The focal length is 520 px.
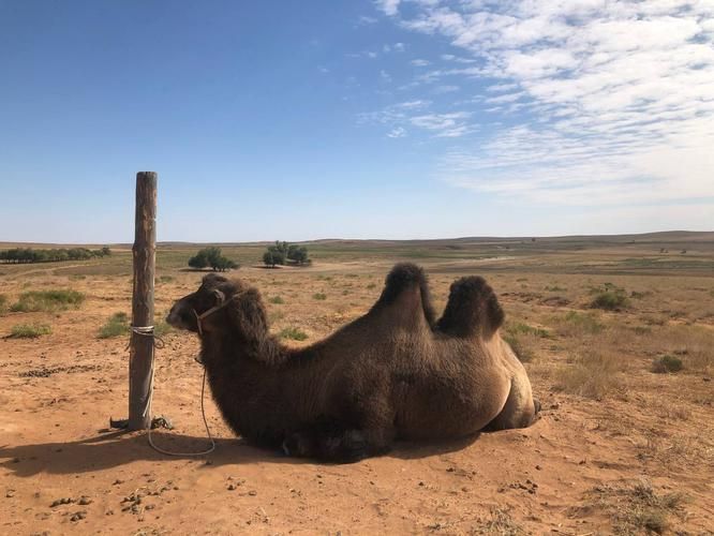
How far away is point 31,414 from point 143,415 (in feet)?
6.37

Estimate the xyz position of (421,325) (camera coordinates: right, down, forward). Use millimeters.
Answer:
(786, 695, 6266)

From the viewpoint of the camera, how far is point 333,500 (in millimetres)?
4797

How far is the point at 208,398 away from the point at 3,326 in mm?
10124

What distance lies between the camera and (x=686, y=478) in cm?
562

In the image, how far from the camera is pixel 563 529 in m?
4.46

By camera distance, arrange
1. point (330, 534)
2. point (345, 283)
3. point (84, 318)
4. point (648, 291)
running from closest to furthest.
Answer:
point (330, 534) < point (84, 318) < point (648, 291) < point (345, 283)

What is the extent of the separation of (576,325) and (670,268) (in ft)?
158

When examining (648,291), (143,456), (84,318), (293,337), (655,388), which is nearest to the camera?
(143,456)

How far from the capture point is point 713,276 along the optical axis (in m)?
44.4

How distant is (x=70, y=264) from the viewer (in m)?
63.2

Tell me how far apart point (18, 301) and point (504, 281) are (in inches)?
1369

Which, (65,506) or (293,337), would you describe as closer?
(65,506)

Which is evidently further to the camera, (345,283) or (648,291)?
(345,283)

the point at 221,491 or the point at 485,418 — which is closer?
the point at 221,491

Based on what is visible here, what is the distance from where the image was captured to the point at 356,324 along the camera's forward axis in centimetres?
637

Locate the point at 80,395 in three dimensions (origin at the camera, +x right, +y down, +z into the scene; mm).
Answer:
(-4448, 2047, 8336)

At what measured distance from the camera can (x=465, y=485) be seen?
538 centimetres

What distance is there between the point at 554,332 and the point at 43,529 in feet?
52.4

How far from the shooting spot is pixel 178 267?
62.2m

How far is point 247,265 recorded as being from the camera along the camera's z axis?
71.0 meters

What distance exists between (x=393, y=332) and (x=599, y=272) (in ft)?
178

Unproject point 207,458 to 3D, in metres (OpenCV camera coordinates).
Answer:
(-1.66, 2.11, 5.74)
